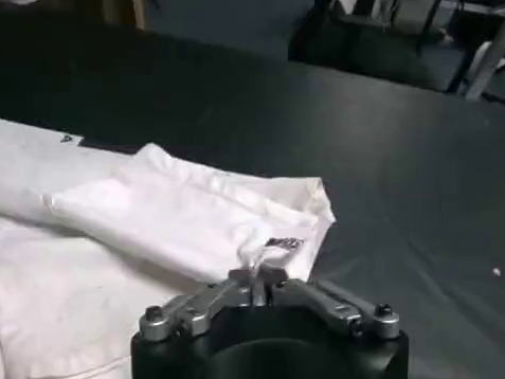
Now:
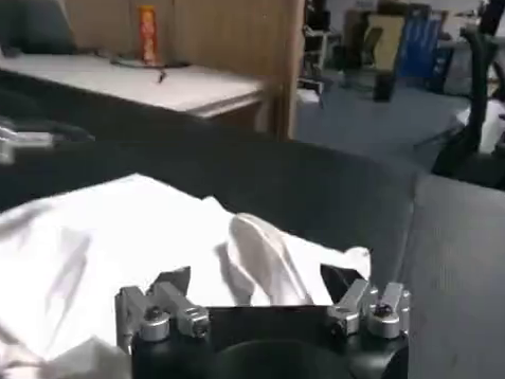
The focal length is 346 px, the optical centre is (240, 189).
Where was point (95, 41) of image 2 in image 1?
out of view
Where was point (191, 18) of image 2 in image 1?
out of view
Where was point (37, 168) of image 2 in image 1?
out of view
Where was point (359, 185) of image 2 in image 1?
[153, 64]
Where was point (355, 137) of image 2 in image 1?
[238, 16]
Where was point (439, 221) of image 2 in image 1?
[207, 87]
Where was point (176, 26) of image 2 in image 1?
out of view
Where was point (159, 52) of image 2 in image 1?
out of view
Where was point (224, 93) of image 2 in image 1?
out of view
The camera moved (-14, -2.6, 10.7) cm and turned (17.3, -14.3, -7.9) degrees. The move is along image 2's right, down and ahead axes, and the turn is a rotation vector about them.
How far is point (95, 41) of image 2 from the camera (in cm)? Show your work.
Match in image 1: out of view, so can't triangulate
Depth by eye ~ 205.4 cm
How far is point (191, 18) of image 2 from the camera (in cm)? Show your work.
Match in image 1: out of view, so can't triangulate
Depth by eye ~ 149.0 cm
